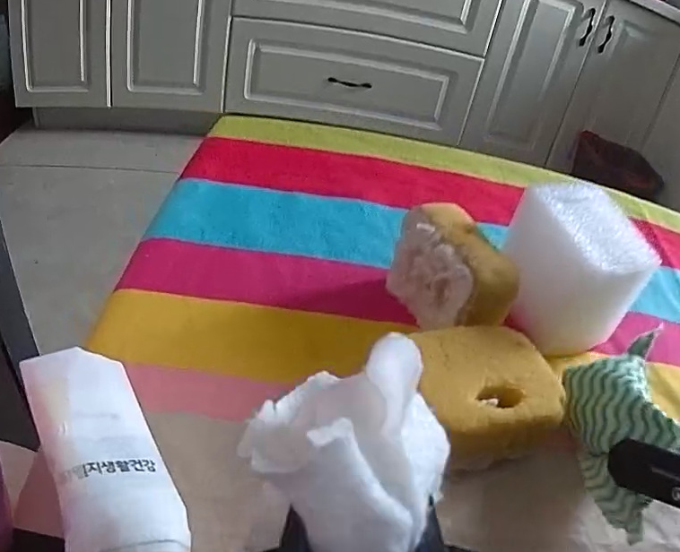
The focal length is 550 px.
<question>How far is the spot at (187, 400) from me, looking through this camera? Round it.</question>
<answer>22 centimetres.</answer>
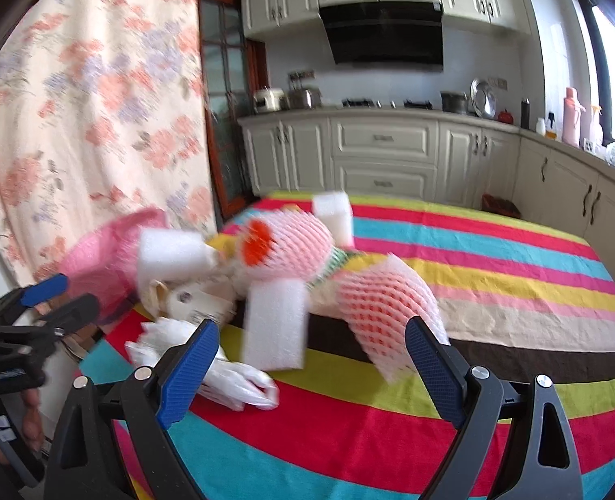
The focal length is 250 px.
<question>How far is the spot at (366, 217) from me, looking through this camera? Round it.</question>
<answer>46 centimetres.</answer>
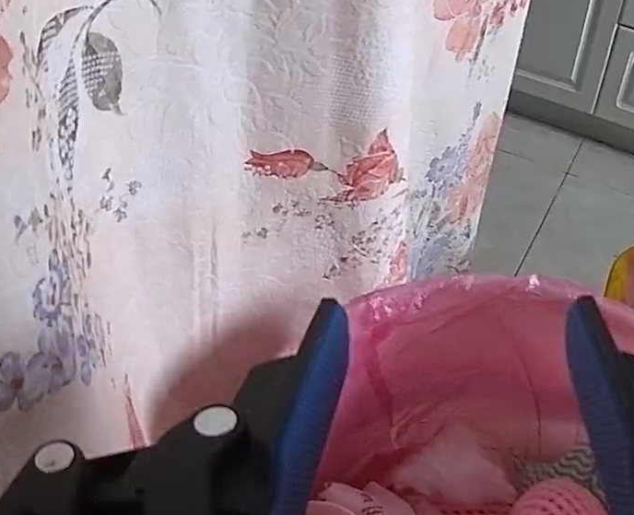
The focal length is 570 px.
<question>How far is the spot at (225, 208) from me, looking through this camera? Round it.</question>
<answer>26 centimetres.</answer>
